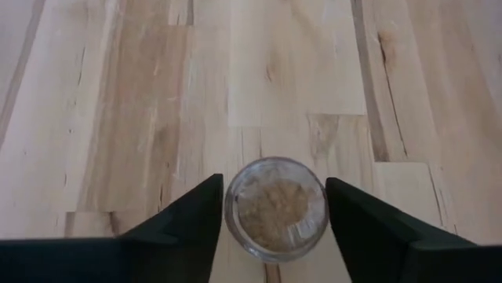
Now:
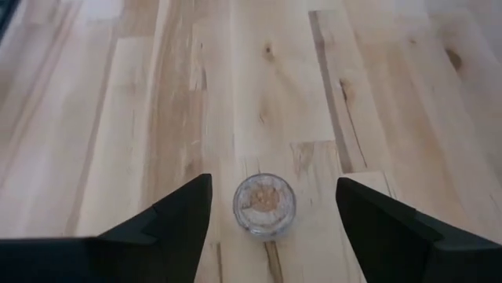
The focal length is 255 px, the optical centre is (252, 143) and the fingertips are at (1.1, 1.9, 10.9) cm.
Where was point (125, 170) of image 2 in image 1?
[65, 131]
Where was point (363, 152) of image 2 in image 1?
[403, 134]
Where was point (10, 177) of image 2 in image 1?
out of view
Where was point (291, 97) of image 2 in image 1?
[311, 50]
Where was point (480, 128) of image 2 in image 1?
out of view
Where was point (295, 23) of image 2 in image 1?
out of view
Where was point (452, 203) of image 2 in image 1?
out of view
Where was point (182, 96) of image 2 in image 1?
[157, 31]
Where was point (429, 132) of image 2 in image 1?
[490, 115]
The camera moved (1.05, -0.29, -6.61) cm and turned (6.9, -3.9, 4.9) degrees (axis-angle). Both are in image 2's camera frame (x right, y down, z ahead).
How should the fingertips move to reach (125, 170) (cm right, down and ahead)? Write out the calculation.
In image 1: (65, 131)
Lens distortion: small
Without the rotation = (65, 131) rotated by (-6.9, 3.9, -4.9) degrees = (91, 176)
Parallax in x = 91 - 125 = -34 px
Pixels from centre = 91 - 252 = -161 px
Depth = (focal length * move right - pixels from centre * move ahead) / parallax = (255 * 1.05 - (-161) * (-6.61)) / (-34) = (267.75 - 1064.21) / (-34) = -796.46 / (-34) = 23.4 cm
Right of the camera = (x - centre x) * depth / focal length = (125 - 252) * 23.4 / 255 = -11.7 cm
Down from the camera = (y - centre y) * depth / focal length = (170 - 143) * 23.4 / 255 = 2.5 cm
From the fingertips = (right, down, depth) - fingertips = (-11.7, 2.5, 23.4) - (1.1, 1.9, 10.9) = (-12.8, 0.6, 12.5) cm
If I closed now, would that point be between the fingertips? no
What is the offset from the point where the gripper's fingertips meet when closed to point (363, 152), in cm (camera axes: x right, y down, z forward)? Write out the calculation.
In image 1: (403, 134)
Lens distortion: small
Without the rotation = (403, 134) rotated by (-6.9, 3.9, -4.9) degrees = (427, 151)
Parallax in x = 427 - 363 = 64 px
Pixels from centre = 427 - 252 = 175 px
Depth = (focal length * move right - pixels from centre * move ahead) / parallax = (255 * 1.05 - 175 * (-6.61)) / 64 = (267.75 - (-1156.75)) / 64 = 1424.5 / 64 = 22.3 cm
Right of the camera = (x - centre x) * depth / focal length = (363 - 252) * 22.3 / 255 = 9.7 cm
Down from the camera = (y - centre y) * depth / focal length = (152 - 143) * 22.3 / 255 = 0.8 cm
From the fingertips = (right, down, depth) - fingertips = (9.7, 0.8, 22.3) - (1.1, 1.9, 10.9) = (8.6, -1.1, 11.4) cm
If I closed now, would that point be between the fingertips? no
